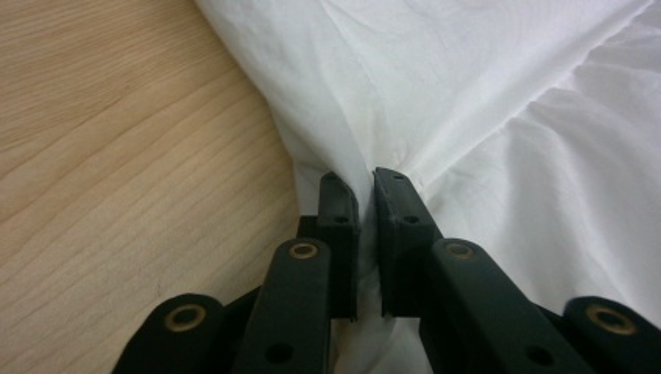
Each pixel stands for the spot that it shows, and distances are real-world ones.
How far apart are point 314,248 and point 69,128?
0.107 m

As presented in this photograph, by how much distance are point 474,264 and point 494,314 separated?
1.4 centimetres

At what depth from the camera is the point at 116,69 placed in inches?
5.27

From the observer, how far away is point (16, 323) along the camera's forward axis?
9.6cm

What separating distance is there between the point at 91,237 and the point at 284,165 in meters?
0.066

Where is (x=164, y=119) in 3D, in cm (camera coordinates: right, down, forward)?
(-6.3, -2.6, 12.7)

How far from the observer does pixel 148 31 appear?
0.144m

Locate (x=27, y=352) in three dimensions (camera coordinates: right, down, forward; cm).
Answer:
(-8.5, 4.7, 9.5)

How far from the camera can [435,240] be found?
0.252ft

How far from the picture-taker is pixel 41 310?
99 millimetres

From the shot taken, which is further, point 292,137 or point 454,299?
point 292,137

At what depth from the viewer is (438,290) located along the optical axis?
0.067 metres

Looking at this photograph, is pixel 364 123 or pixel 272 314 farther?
pixel 364 123

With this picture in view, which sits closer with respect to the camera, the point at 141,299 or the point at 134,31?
the point at 141,299

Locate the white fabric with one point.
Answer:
[468,100]

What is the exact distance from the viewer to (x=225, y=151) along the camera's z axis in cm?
12.7

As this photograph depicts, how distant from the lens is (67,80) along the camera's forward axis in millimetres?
129
